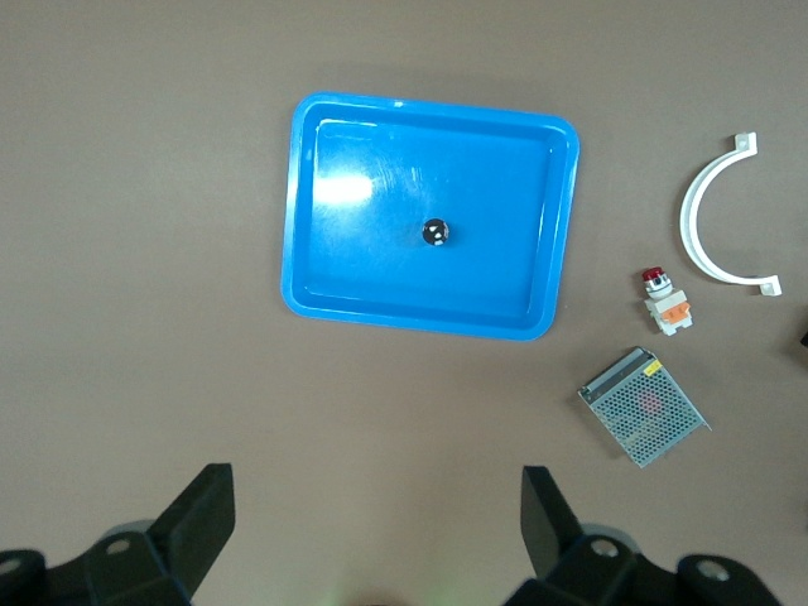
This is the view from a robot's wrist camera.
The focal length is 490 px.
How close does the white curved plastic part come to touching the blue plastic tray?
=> Roughly 13.6 centimeters.
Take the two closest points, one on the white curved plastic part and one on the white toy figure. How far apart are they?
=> Roughly 3.4 centimeters.
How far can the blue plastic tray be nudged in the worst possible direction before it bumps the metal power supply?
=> Roughly 9.4 centimeters.
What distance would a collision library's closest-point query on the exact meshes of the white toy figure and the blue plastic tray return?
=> Roughly 10.3 centimeters.
